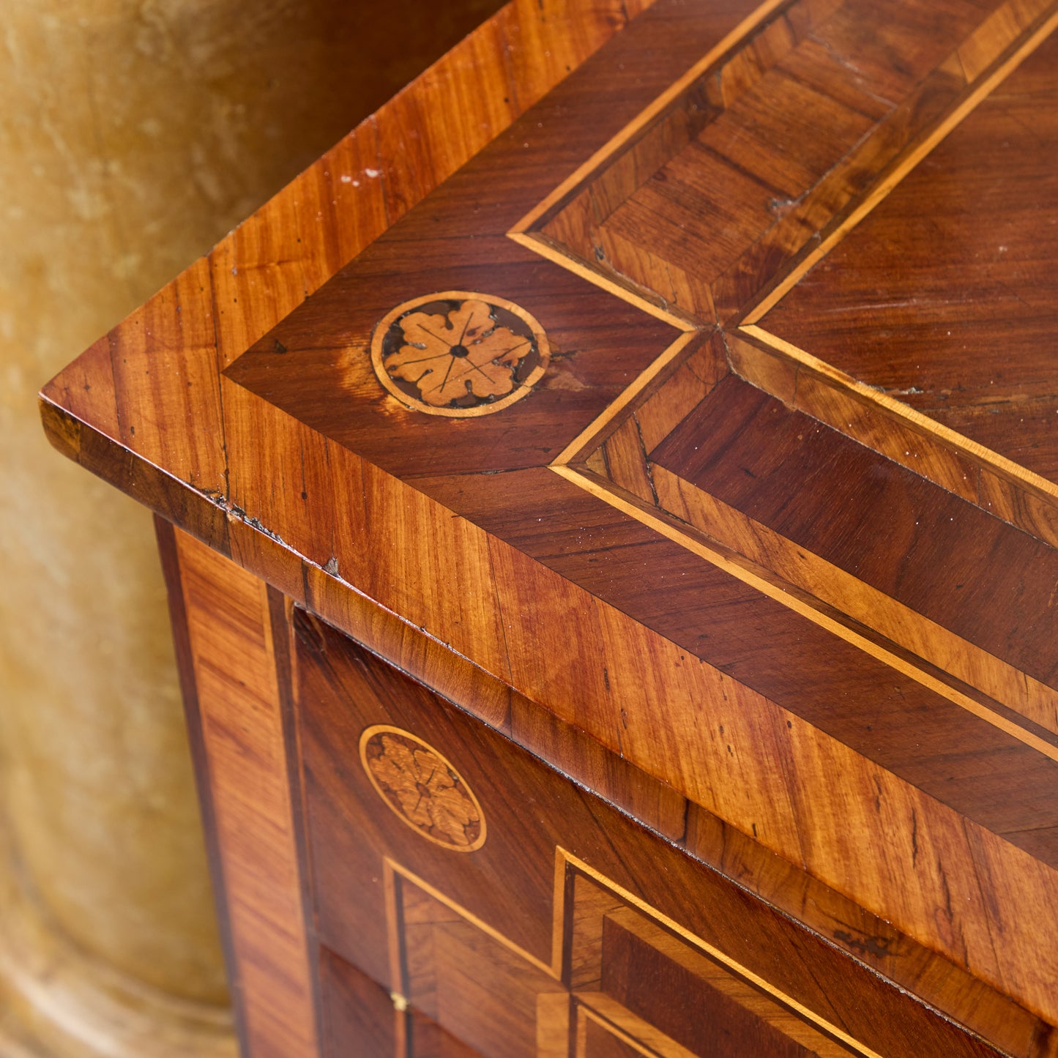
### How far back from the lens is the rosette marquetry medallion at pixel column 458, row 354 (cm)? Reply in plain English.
In this image, the depth of the rosette marquetry medallion at pixel column 458, row 354 is roughly 59.3 centimeters.

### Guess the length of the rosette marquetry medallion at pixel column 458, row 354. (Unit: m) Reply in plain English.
From one end to the other, the rosette marquetry medallion at pixel column 458, row 354 is roughly 0.049 meters.

